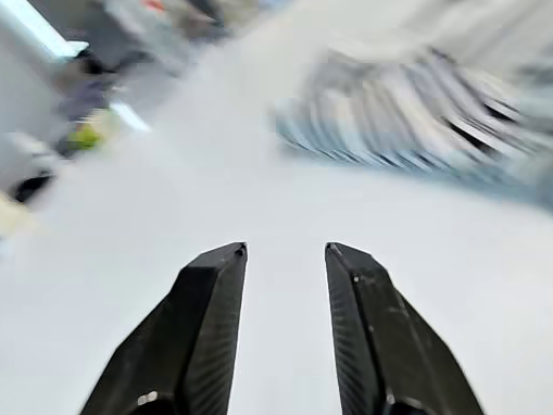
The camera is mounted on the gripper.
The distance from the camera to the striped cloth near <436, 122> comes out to 18.8 cm.
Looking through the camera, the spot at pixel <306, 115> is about 27.2 cm away.
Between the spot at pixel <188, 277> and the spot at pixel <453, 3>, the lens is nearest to the spot at pixel <188, 277>.
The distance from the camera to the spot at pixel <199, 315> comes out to 6.2 cm.
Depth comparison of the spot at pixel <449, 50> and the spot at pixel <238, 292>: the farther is the spot at pixel <449, 50>.
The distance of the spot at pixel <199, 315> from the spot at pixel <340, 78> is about 26.7 cm.
